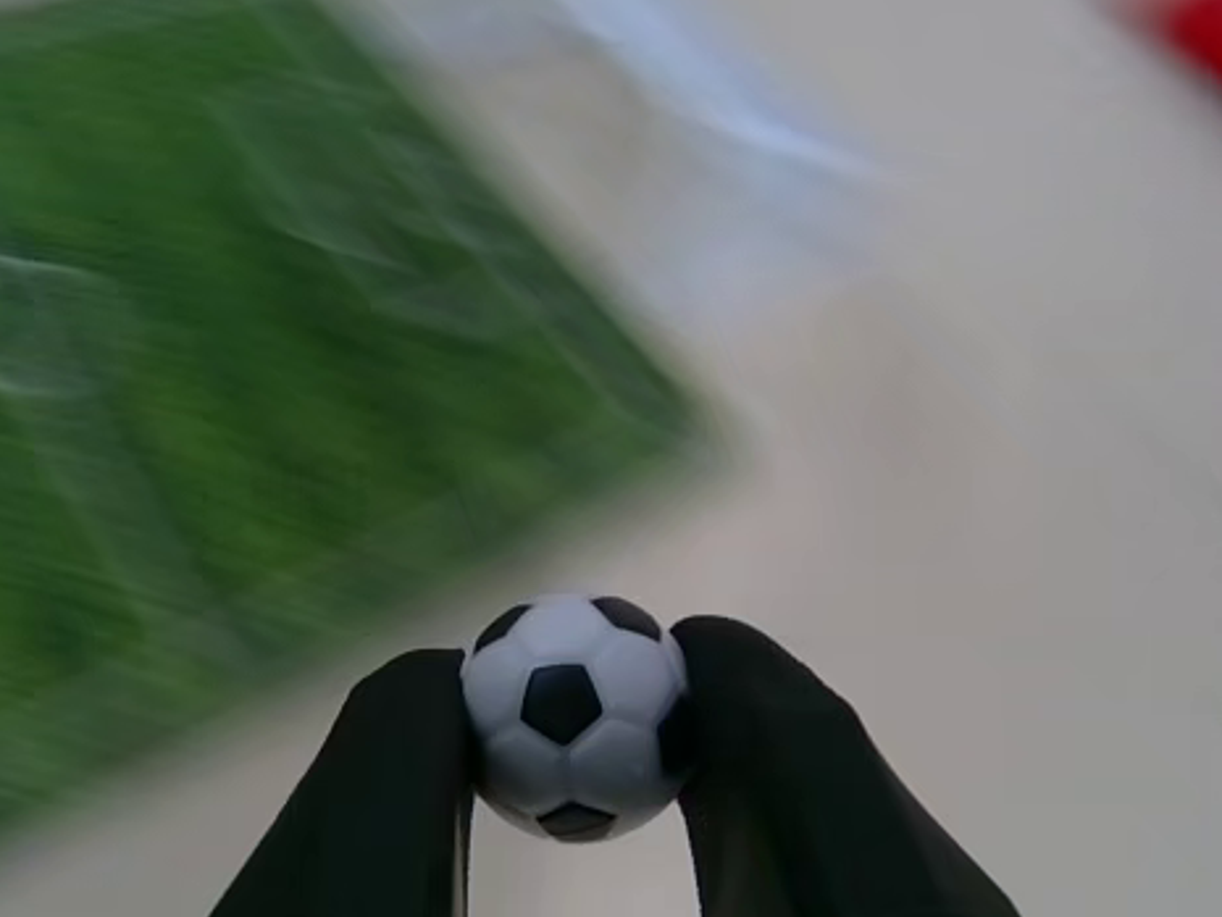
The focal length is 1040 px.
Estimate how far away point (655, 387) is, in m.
0.227
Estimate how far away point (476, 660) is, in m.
0.090
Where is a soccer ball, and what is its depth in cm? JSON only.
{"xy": [574, 708], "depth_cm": 8.4}
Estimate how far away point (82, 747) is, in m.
0.156
